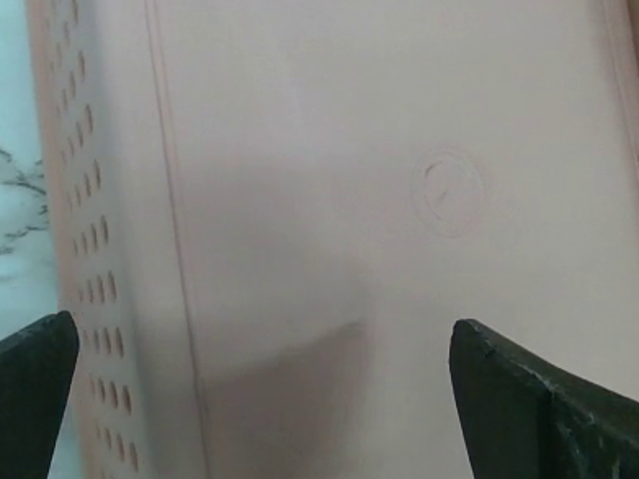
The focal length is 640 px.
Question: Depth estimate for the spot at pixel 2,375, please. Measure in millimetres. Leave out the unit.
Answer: 110

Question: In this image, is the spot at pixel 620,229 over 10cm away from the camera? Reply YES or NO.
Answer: YES

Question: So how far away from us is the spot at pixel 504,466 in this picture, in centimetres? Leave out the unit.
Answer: 11

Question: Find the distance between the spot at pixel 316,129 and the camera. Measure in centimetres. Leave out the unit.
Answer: 17

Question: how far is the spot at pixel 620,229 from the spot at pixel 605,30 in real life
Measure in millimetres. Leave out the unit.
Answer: 68

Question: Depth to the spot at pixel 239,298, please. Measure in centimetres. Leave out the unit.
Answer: 15

